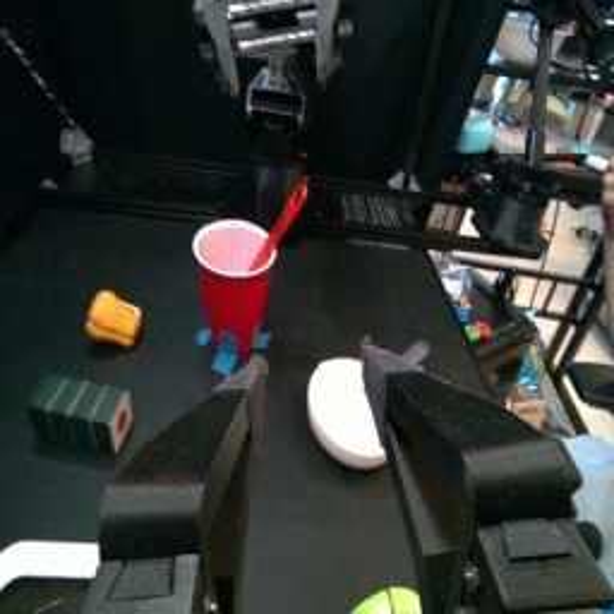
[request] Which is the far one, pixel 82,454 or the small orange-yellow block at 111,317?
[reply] The small orange-yellow block at 111,317
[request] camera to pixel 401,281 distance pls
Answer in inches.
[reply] 23.9 inches
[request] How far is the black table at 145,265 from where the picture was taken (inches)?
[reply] 21.7 inches
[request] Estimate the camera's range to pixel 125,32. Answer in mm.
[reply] 674 millimetres
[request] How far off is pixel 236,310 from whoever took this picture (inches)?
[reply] 16.4 inches
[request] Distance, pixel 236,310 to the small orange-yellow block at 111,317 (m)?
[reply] 0.144 metres
